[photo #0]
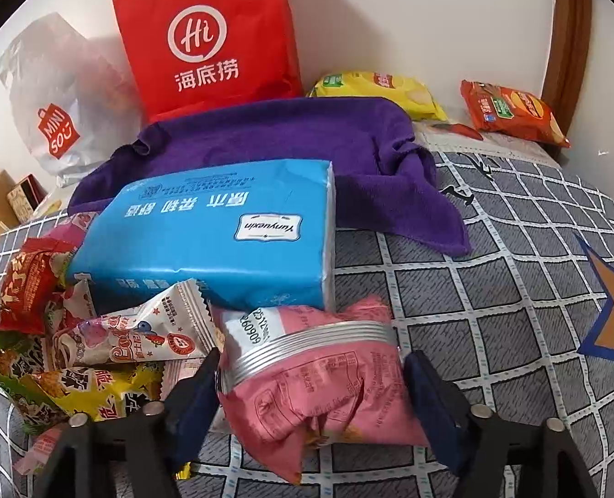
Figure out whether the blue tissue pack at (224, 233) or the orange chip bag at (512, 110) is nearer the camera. the blue tissue pack
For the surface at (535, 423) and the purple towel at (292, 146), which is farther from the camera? the purple towel at (292, 146)
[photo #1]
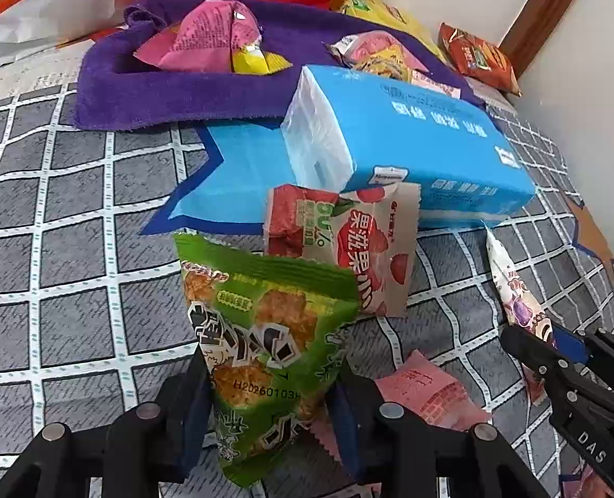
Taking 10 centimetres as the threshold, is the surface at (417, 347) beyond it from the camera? yep
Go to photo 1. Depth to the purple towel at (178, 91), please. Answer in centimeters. 16.0 centimetres
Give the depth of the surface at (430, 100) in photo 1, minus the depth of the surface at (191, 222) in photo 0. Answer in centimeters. 5.3 centimetres
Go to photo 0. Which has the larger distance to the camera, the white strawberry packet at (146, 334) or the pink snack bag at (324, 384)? the white strawberry packet
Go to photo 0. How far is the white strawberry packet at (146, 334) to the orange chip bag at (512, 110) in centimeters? 49.9 centimetres
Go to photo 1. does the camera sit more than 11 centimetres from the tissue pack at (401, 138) yep
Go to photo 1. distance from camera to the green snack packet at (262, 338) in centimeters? 8.7 centimetres
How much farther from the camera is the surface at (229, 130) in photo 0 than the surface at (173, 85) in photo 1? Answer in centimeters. 18.3 centimetres
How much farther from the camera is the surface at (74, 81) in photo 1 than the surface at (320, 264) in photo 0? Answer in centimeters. 8.6 centimetres
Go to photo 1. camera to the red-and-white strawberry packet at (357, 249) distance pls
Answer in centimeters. 13.4 centimetres
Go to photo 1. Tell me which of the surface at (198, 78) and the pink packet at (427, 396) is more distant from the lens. the surface at (198, 78)
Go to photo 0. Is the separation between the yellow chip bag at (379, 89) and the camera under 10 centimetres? nope
